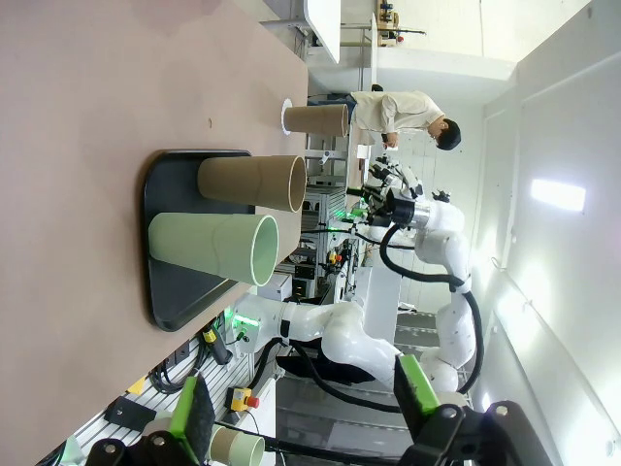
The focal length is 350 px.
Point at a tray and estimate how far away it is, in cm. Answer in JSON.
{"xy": [179, 291], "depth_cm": 52.0}
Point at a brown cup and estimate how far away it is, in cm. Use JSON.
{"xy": [268, 182], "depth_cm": 47.8}
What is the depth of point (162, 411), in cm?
72.0
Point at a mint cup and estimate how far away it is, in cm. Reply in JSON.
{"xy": [234, 247], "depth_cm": 37.9}
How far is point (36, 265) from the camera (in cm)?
26.7
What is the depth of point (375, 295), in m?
2.572
